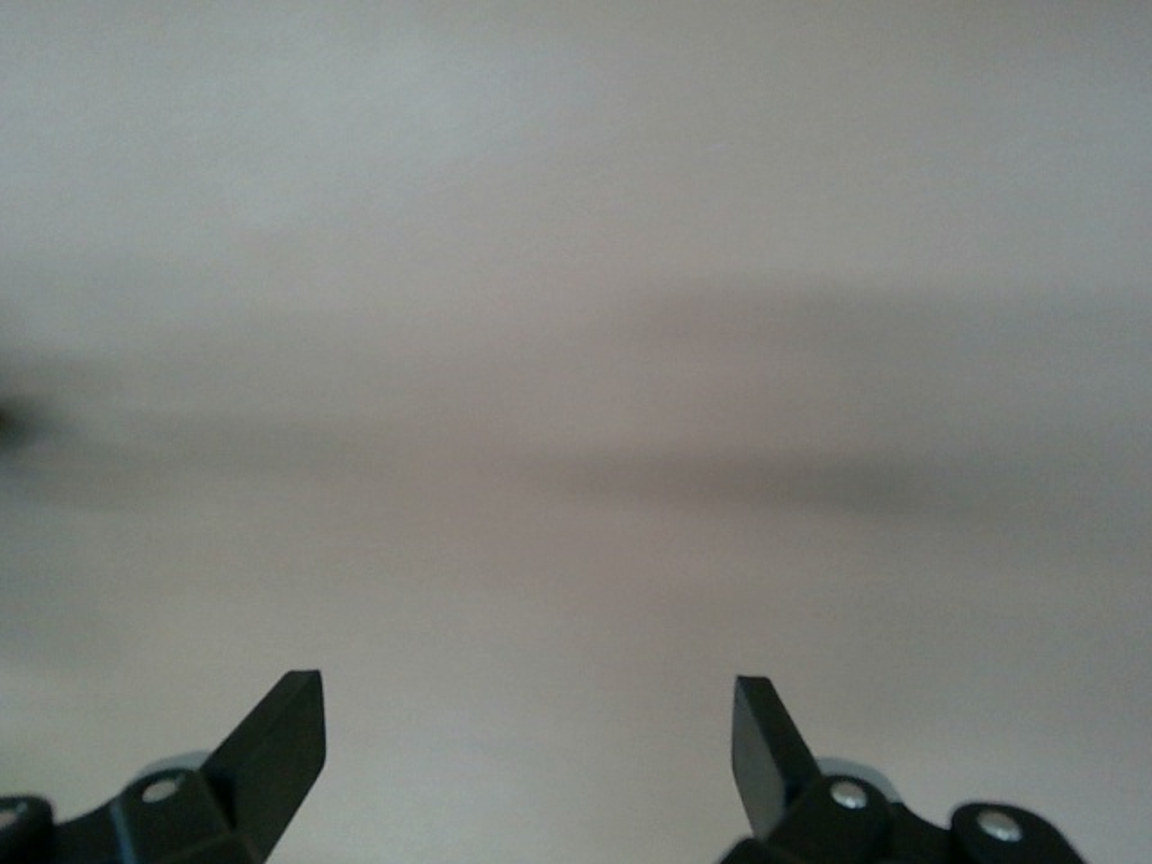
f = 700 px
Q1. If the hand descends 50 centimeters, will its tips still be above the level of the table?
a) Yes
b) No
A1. b

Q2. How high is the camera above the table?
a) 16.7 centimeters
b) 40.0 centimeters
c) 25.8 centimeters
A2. b

